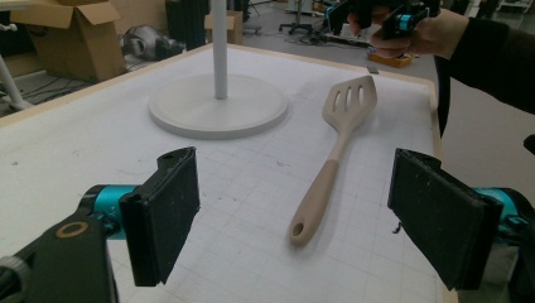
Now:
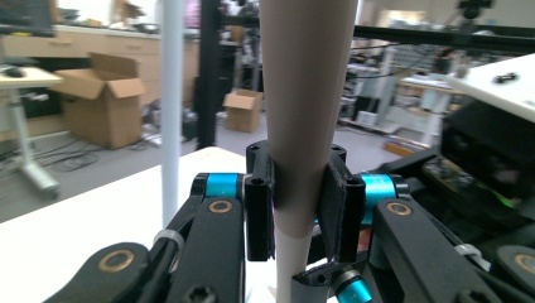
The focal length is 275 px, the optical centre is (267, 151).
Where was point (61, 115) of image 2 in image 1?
[34, 53]
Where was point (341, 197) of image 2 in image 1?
on the gripper
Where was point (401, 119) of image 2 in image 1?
hidden
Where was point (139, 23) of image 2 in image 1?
out of view
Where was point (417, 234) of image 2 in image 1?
on the gripper
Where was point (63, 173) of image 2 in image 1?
hidden
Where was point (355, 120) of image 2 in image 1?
[338, 34]
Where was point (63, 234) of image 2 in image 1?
[123, 92]
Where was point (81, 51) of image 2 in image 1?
out of view
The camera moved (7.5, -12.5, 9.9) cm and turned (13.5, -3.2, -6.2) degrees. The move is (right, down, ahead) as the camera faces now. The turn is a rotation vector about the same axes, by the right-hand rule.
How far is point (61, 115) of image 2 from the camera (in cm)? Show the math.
In image 1: (34, 53)
Lens distortion: small
Without the rotation = (34, 53) rotated by (-13.5, 3.2, 6.2) degrees = (79, 103)
Disparity in x = 79 - 61 = 18 px
Pixels from centre = 79 - 267 = -188 px
Depth = (focal length × move right - pixels from centre × move ahead) / disparity = (275 × 7.5 - (-188) × 9.9) / 18 = (2062.5 - (-1861.2)) / 18 = 3923.7 / 18 = 218.0 cm
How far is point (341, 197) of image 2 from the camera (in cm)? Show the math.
In image 1: it moves with the camera, so can't triangulate
Depth by eye ≈ 7.7 cm
